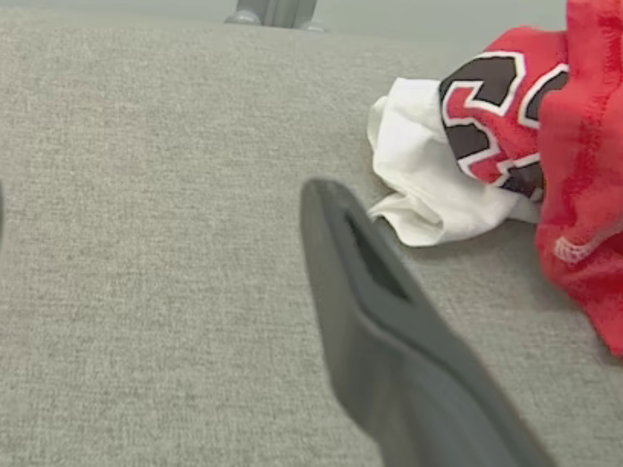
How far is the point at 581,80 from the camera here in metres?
0.261

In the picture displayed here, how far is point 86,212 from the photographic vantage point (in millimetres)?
258

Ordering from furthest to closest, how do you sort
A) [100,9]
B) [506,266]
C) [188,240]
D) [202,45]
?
[100,9], [202,45], [506,266], [188,240]

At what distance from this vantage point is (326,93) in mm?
368

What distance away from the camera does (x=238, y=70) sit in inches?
14.67

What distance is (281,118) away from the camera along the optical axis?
340 millimetres

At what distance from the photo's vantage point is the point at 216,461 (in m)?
0.203

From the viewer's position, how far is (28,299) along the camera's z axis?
0.222 meters

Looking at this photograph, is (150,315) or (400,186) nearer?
(150,315)

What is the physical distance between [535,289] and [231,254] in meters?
0.106

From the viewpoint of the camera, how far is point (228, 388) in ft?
0.720

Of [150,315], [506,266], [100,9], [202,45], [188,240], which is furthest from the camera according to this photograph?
[100,9]

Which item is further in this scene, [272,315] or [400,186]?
[400,186]

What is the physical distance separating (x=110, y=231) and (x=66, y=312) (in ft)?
0.133

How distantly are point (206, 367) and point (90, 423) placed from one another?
39 millimetres

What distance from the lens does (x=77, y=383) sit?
20.7 cm

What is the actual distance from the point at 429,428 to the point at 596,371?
205mm

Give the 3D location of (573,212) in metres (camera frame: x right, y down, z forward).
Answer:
(0.079, -0.007, 0.255)

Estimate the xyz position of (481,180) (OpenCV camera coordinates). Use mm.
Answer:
(60, -20, 290)

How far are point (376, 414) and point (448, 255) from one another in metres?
0.208

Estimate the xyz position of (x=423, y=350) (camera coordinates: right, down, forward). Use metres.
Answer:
(0.011, 0.011, 0.080)

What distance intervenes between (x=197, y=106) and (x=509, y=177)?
131 mm
